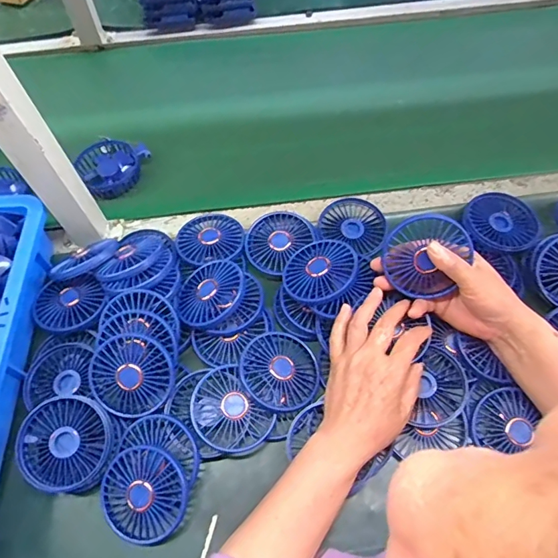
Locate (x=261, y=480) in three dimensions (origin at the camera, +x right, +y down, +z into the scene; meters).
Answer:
(-0.018, 0.204, 0.470)

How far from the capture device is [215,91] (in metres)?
0.959

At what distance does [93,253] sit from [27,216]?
3.40 inches

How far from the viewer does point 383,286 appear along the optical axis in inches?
19.16

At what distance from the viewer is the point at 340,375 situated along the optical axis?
1.495 ft

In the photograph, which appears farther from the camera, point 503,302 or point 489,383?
point 489,383

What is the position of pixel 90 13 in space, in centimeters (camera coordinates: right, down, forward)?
(-31.2, -44.0, 76.7)

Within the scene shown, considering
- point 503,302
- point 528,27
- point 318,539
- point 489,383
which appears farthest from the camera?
point 528,27

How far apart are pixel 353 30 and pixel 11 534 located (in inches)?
35.98

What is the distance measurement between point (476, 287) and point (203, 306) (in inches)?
11.25

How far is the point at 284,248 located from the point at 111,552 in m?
0.365

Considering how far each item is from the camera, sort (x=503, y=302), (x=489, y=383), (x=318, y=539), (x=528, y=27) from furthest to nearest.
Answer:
(x=528, y=27)
(x=489, y=383)
(x=503, y=302)
(x=318, y=539)

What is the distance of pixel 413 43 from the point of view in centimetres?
88.7

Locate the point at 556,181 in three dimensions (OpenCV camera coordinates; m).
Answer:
(0.372, -0.131, 0.621)

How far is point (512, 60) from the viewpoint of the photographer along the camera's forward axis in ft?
2.980

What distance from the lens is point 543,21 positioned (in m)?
0.858

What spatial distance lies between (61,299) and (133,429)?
0.181 metres

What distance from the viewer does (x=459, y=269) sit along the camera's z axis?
442 millimetres

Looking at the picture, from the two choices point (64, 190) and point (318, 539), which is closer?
point (318, 539)

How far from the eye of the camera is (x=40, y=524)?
18.13 inches

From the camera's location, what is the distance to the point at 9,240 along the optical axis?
54.0 cm

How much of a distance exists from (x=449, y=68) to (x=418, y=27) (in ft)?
0.361

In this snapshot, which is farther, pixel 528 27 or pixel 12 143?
pixel 528 27
